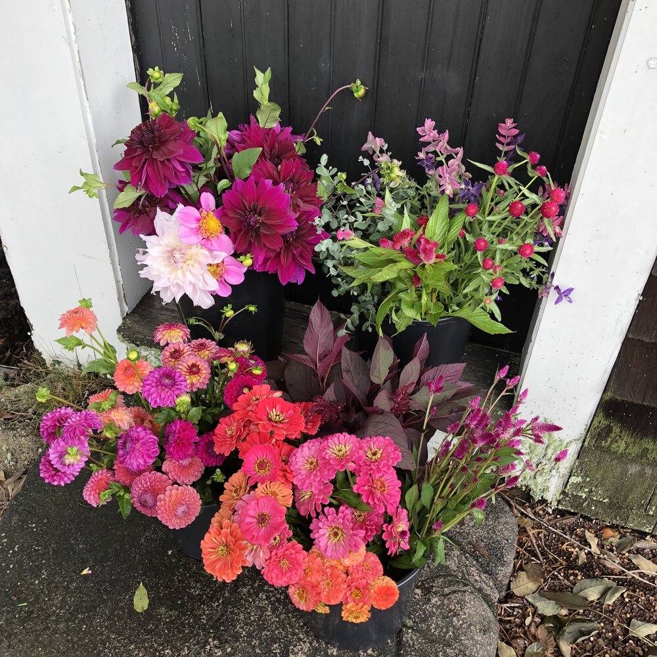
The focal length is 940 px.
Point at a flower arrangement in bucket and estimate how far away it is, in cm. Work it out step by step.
Location: (439, 231)
Edge pixels: (320, 255), (565, 203)
Size in the image = sqrt((565 - 320)^2 + (255 - 203)^2) = 250 px
Real size ≈ 44.4 cm
Depth = focal length * real size / size in the image = 940 * 44.4 / 250 = 166.9 cm
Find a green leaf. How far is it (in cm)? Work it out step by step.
Location: (481, 320)
Edge pixels: (449, 313), (512, 332)
Size in the image = sqrt((512 - 449)^2 + (332 - 313)^2) = 66 px
Real size ≈ 11.5 cm
Depth = focal length * real size / size in the image = 940 * 11.5 / 66 = 163.8 cm
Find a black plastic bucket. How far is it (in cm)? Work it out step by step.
Location: (362, 630)
Edge pixels: (318, 638), (410, 601)
Size in the image = sqrt((410 - 318)^2 + (638 - 601)^2) = 99 px
Real size ≈ 16.6 cm
Depth = focal length * real size / size in the image = 940 * 16.6 / 99 = 157.6 cm
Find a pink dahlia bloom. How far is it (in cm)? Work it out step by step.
Location: (177, 263)
Edge pixels: (155, 217), (209, 307)
Size in the image = sqrt((209 - 155)^2 + (307 - 217)^2) = 105 px
Real size ≈ 18.0 cm
Depth = focal length * real size / size in the image = 940 * 18.0 / 105 = 161.1 cm
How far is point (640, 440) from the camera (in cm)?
186.8
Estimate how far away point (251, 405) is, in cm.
146.3
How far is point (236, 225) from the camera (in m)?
1.67
